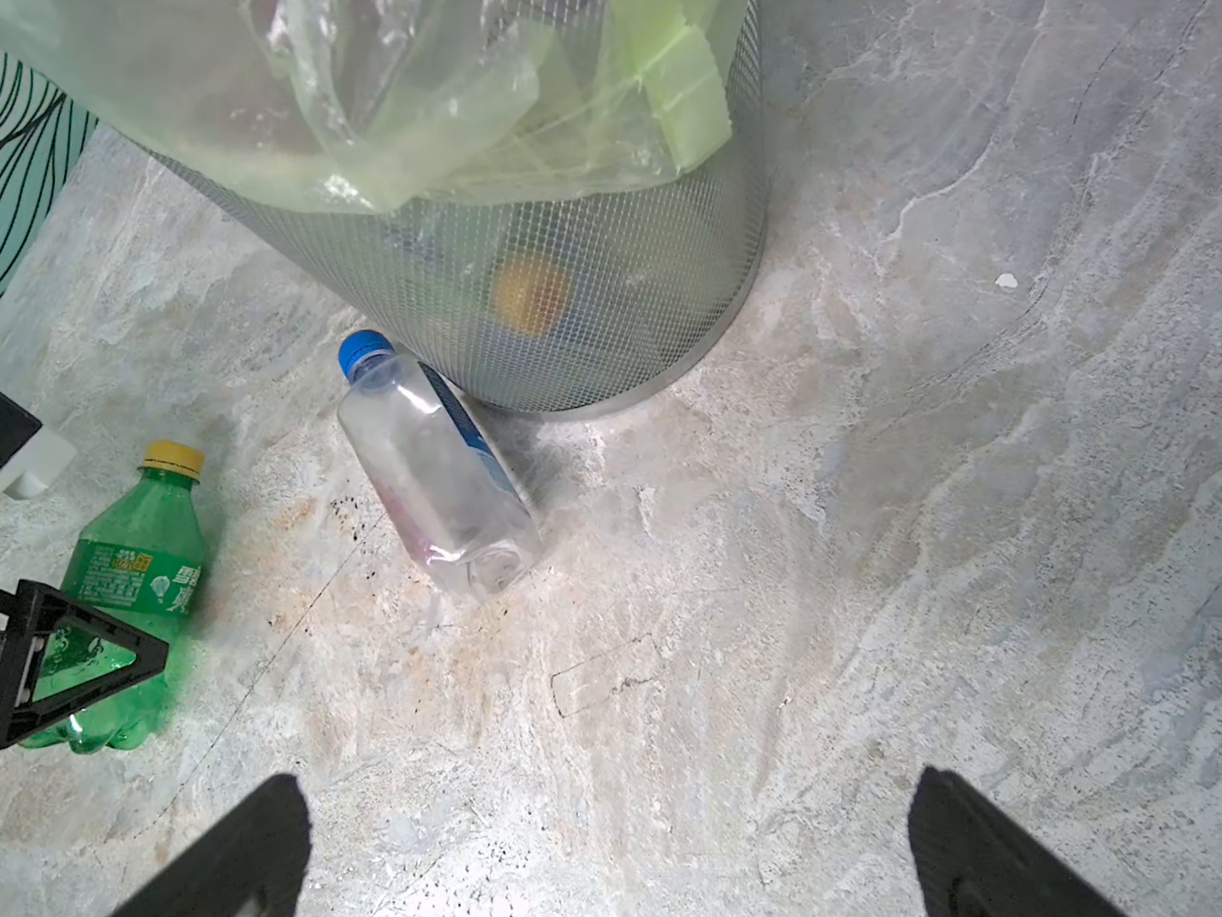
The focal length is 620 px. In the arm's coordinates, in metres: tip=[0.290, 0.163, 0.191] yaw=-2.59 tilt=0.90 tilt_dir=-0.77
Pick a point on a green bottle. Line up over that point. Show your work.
Green bottle: pixel (133, 572)
Where the gripper would land: (734, 757)
Error right in the picture ≈ -0.315 m
Error up in the picture ≈ 0.087 m
Picture right, in the arm's axes = (cos(yaw), sin(yaw)) = (cos(-2.59), sin(-2.59)) = (-0.852, -0.524)
Picture up, in the arm's axes = (-sin(yaw), cos(yaw)) = (0.524, -0.852)
Move = error right · picture right + error up · picture up = -0.315 · (-0.852, -0.524) + 0.087 · (0.524, -0.852) = (0.314, 0.091) m
Goal = tip + move = (0.290, 0.163) + (0.314, 0.091) = (0.604, 0.254) m
Length of the move = √(0.314² + 0.091²) = 0.327 m
Lined up before moving (within 0.02 m)? 0.327 ≥ 0.02, so no
